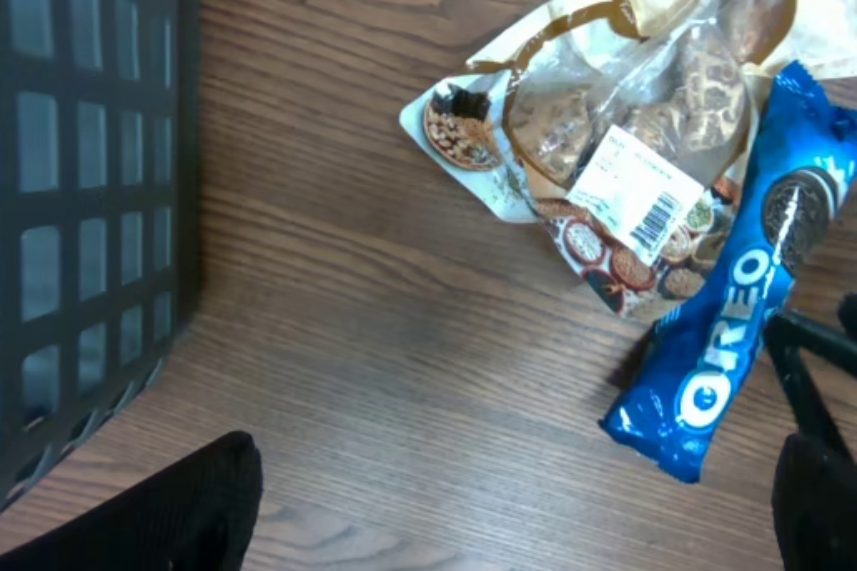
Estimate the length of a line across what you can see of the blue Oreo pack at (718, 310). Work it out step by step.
Real size ~ 18.0 cm
Endpoints: (639, 450), (834, 107)
Size in pixels = sqrt((834 - 639)**2 + (450 - 107)**2) = 395 px
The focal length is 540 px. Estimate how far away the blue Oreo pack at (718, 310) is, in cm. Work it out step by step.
Distance from the camera = focal length * real size / size in pixels = 540 * 18.0 / 395 = 24.6 cm
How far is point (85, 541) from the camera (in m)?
0.06
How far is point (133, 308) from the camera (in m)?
0.21
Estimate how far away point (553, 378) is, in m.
0.29
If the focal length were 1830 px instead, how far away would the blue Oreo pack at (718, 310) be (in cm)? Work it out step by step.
Distance from the camera = focal length * real size / size in pixels = 1830 * 18.0 / 395 = 83.4 cm
